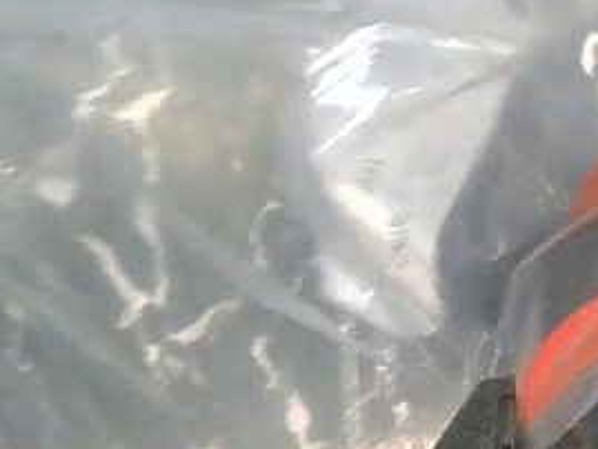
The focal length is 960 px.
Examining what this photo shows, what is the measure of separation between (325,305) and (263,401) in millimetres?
40

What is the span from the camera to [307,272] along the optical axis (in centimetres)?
35.0

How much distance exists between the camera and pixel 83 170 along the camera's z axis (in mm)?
328

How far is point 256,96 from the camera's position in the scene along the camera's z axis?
0.35m

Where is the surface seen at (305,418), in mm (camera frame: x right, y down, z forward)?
(3, 68, 343)

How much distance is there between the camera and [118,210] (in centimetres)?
33.0

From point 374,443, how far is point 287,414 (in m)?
0.03

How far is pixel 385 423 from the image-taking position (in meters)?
0.35

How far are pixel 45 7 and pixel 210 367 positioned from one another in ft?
0.41

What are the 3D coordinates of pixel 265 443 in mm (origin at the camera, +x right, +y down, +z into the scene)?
(-10, 75, 338)

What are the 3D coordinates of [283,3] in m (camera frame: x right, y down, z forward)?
(-0.003, -0.078, 0.355)

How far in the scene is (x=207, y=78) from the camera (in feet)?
1.13

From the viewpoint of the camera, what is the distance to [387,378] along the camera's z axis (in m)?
0.35

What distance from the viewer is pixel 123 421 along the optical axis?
0.33 m

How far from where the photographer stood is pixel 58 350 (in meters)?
0.32
